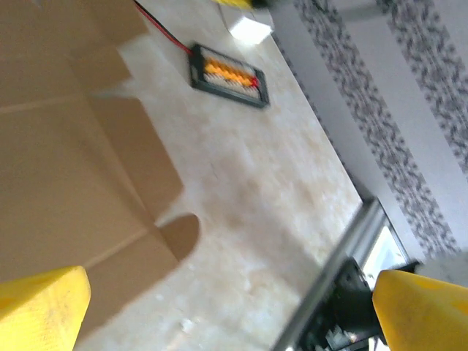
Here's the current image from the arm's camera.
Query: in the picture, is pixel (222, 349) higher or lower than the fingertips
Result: Lower.
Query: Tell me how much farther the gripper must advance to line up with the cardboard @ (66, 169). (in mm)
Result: 171 mm.
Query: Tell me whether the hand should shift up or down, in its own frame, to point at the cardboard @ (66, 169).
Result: Down.
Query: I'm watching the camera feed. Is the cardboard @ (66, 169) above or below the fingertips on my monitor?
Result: Above.
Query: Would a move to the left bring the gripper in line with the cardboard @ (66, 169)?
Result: Yes.
